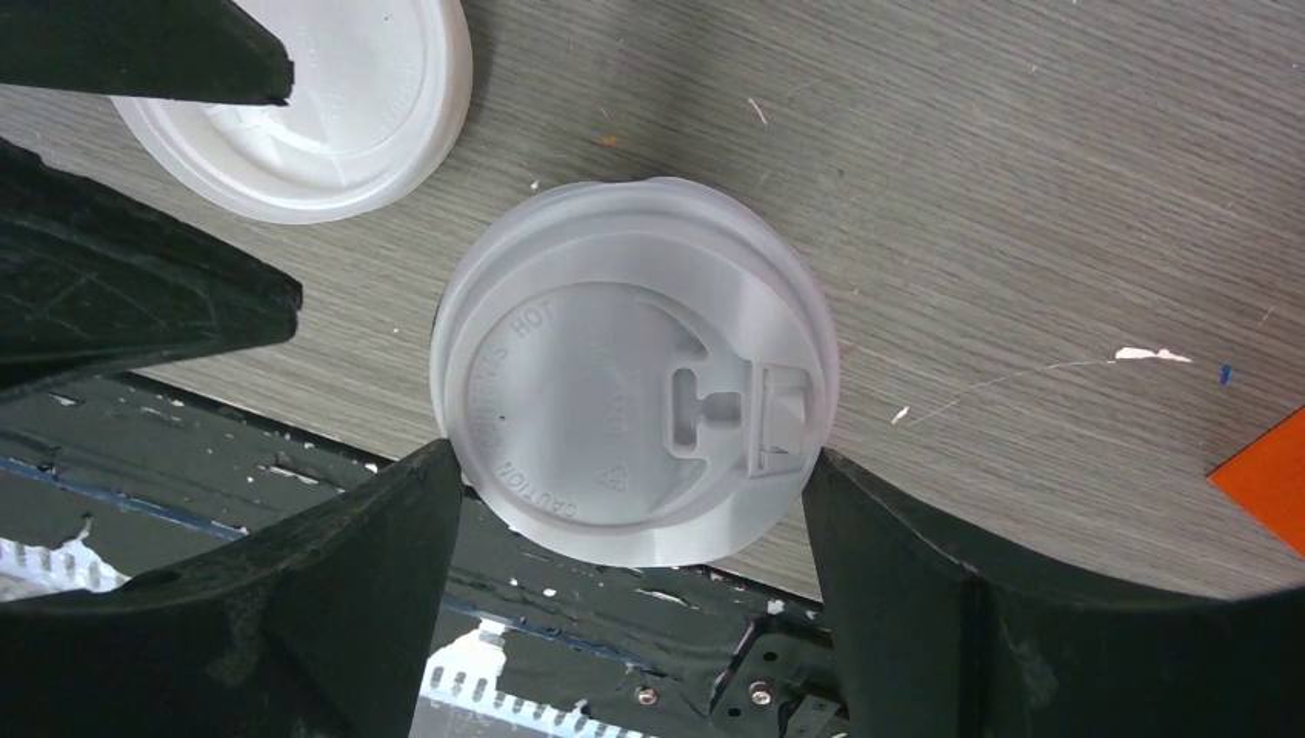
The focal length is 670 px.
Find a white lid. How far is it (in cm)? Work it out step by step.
Position in the image: (636, 346)
Edges: (431, 372), (837, 372)
Size in pixels = 837 - 431 = 406 px
Real size ≈ 8.3 cm
Distance from the camera = focal length × real size / size in pixels = 670 × 8.3 / 406 = 13.7 cm
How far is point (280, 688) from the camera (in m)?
0.075
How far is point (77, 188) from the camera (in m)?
0.084
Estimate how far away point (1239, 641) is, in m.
0.045
